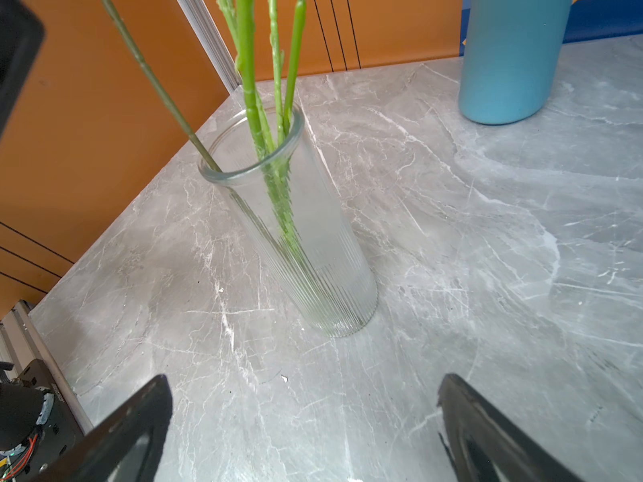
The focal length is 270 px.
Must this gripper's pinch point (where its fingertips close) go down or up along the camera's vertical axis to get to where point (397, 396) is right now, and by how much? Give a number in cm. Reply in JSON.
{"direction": "down", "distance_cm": 7.6}

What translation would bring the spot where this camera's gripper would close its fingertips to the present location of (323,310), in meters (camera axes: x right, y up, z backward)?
(0.008, -0.009, -0.143)

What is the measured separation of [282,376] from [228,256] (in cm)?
18.9

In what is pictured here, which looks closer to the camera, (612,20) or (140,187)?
(612,20)

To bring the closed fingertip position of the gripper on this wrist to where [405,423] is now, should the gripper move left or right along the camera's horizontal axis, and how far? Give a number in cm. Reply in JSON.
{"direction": "right", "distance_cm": 7.4}

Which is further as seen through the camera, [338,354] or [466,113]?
[466,113]

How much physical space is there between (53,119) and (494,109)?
769 millimetres

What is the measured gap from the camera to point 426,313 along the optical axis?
0.876 ft

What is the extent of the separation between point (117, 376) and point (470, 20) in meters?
0.593

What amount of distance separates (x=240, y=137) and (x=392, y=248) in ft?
0.687

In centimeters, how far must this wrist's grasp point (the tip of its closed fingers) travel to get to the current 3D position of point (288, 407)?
19.3

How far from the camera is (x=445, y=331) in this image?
25.4 centimetres

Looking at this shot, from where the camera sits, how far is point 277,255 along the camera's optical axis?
188 mm

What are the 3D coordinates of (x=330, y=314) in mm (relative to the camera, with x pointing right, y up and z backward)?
(7, -61, -243)

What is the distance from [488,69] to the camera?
32.2cm

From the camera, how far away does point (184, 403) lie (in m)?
0.293

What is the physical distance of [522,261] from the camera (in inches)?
10.49

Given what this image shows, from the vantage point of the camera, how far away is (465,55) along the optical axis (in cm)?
34.4

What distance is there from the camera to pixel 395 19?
1.690ft

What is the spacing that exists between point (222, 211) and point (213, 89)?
503 mm

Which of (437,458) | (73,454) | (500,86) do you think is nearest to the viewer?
(73,454)

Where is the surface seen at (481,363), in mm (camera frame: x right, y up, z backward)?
(130, -94, -233)

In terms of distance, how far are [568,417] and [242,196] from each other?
0.855 ft

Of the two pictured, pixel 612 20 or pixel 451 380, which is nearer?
pixel 451 380

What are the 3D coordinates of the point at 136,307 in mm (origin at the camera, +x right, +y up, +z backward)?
(-284, -95, -399)

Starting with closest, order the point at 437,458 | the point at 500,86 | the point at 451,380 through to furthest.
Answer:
the point at 451,380
the point at 437,458
the point at 500,86

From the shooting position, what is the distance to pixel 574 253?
0.841 feet
